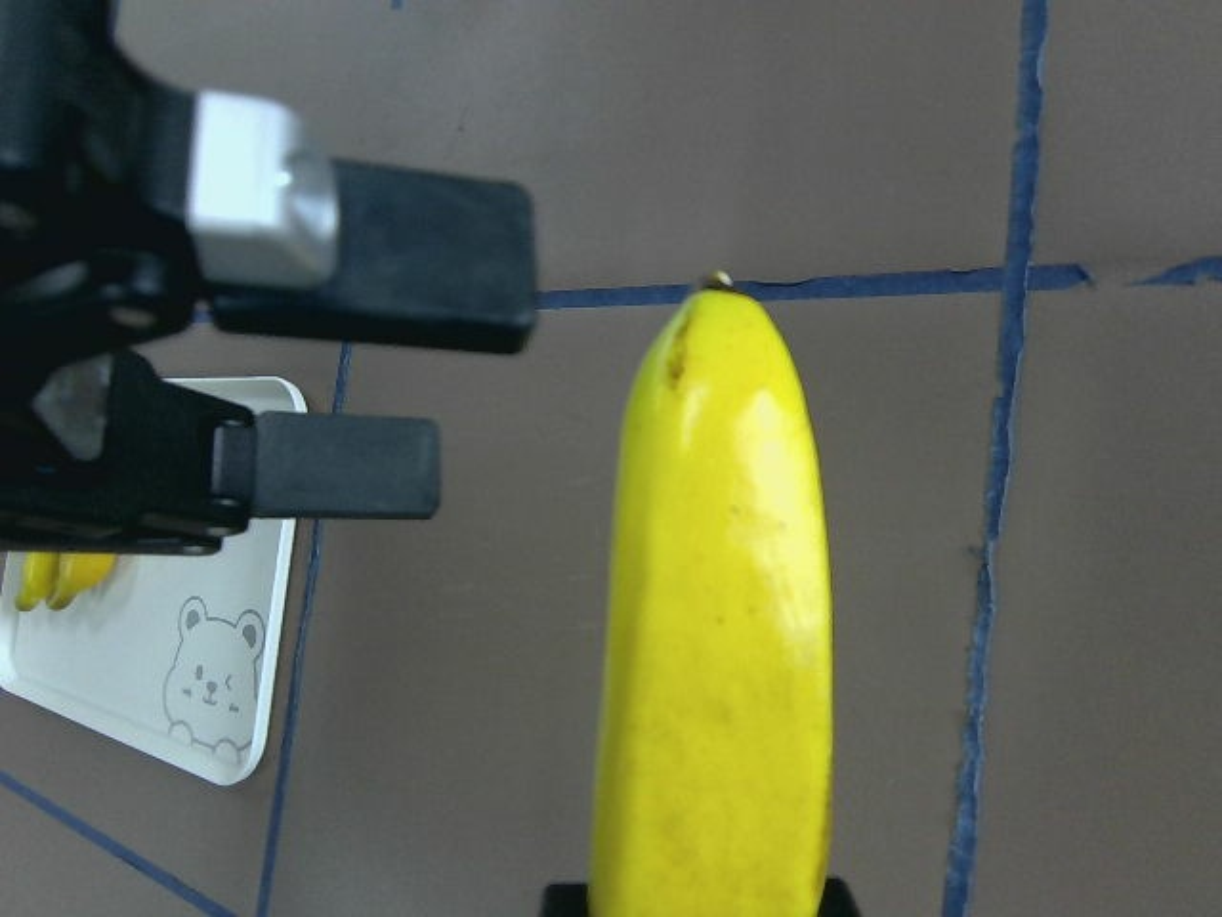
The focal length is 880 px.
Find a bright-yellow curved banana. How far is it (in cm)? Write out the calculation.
Pixel: (715, 736)
Edge pixels: (610, 599), (829, 612)
Size in the image = √((829 − 610)² + (612 − 599)²) = 219 px
Actual size ≈ 3.1 cm
Depth = focal length × actual size / size in the image = 880 × 3.1 / 219 = 12.5 cm
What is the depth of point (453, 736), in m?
0.481
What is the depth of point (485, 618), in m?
0.480
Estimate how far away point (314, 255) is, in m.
0.125
